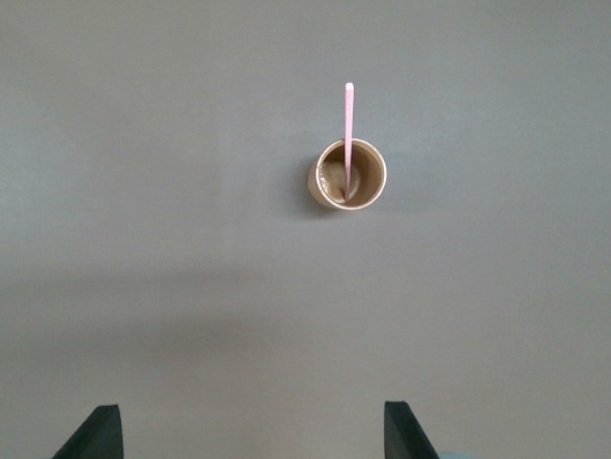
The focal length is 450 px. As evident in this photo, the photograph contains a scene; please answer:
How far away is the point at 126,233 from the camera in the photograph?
24.62 inches

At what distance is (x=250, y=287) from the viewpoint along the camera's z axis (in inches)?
25.19

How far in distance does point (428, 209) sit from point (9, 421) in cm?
69.5

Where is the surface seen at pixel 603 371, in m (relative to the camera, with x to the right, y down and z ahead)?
(0.445, 0.213, 0.675)

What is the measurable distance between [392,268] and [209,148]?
0.311m

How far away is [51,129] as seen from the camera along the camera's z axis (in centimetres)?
61.0

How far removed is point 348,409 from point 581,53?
1.975ft

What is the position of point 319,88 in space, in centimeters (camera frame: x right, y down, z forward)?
(1.9, -19.5, 62.7)

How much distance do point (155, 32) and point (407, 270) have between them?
0.484 metres

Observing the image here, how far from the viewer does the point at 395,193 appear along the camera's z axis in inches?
25.28

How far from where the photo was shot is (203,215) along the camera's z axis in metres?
0.630

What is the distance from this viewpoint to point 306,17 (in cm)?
62.0

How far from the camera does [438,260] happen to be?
25.63 inches

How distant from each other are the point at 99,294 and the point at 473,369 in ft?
1.839

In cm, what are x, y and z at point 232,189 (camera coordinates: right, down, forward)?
(-10.4, -5.6, 63.0)

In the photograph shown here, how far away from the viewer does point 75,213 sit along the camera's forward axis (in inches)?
24.39

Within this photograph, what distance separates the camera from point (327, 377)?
0.654 m

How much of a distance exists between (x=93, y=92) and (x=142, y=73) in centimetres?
7.3
